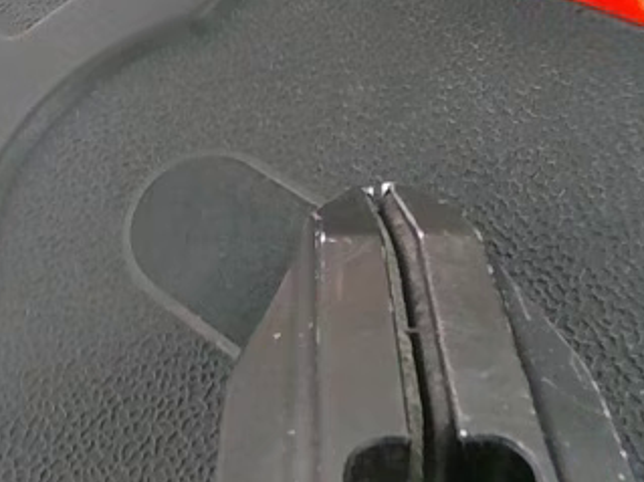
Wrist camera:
How far does the point at (x=281, y=37) lie from the point of view of this shot? (in cm) A rough figure will do.
Roughly 15 cm from the viewpoint.
What's the range from the camera to the point at (x=616, y=261)? (in cm) A rough figure will do.
Its depth is about 12 cm.
Depth reading at the point at (x=233, y=65)? (in cm) A rough figure will do.
It's 15 cm away.
The point at (x=330, y=287): more than 4 cm from the lens or not?
yep
The point at (x=140, y=65) — depth? (in cm) A rough figure will do.
Somewhere near 16 cm.
What distance separates the point at (x=388, y=168) from the point at (x=281, y=37)? (in cm) A rough figure will do.
It comes to 4 cm.
please estimate depth for the point at (x=388, y=168)
(in cm) A rough figure will do.
It's roughly 13 cm from the lens.
please estimate depth for the point at (x=398, y=13)
(in cm) A rough figure will do.
Estimated at 15 cm.
